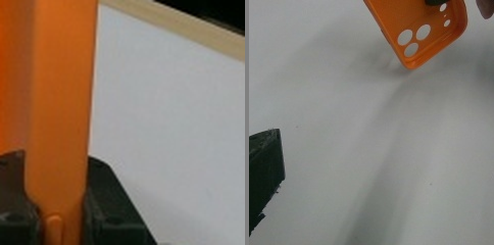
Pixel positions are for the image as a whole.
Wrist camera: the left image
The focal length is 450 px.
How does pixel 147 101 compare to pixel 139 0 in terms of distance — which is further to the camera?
pixel 139 0

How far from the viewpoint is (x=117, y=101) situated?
0.309 m

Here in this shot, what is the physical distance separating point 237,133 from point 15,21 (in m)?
0.230

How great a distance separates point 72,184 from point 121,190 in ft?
0.038

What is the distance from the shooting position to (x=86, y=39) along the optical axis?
74 millimetres

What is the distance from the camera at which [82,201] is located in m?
0.079

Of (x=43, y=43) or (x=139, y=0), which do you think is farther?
(x=139, y=0)

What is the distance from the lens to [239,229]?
0.816ft

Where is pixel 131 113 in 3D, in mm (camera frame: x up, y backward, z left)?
(6, -302, -4)

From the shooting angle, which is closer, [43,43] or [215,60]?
[43,43]

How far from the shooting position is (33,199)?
0.251 ft

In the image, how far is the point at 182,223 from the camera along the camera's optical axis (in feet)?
0.790

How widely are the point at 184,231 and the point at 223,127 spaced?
9.9 cm

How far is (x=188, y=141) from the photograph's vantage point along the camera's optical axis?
11.60 inches

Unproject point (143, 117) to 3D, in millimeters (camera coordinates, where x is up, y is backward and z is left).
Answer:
(3, -303, -12)

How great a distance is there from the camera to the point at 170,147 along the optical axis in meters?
0.285

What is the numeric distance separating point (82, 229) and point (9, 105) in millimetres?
49

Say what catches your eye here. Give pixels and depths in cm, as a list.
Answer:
- case (37, 64): 7.3 cm
